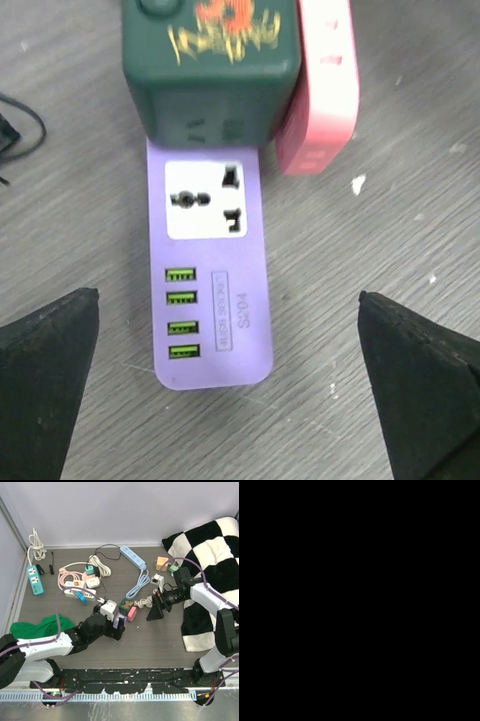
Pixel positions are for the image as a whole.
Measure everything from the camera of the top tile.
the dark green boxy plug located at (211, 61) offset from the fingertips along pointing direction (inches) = 1.9
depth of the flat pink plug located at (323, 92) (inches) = 5.6
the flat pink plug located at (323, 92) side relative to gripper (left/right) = right
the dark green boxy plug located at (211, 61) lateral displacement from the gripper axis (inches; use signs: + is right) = -0.2
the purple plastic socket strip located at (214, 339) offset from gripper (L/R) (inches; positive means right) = -0.2
